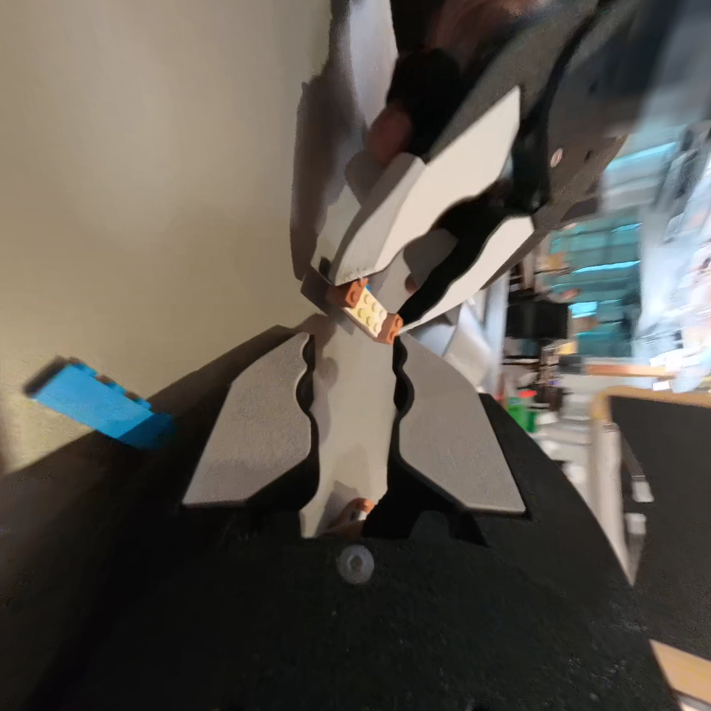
(1) is the spot at pixel 44,150 more distant from the lens than the spot at pixel 386,420
Solution: nope
(2) What depth would a depth sensor at the camera report for the spot at pixel 339,1 in centimeters? Leave out the unit.
Solution: 16.6
(3) How far away from the viewer does the spot at pixel 173,393 sit in centimeters? Leave out the unit.
Solution: 9.8
(4) Work out which of the spot at pixel 500,434 and the spot at pixel 532,328 is closer to the camera.
Solution: spot at pixel 500,434
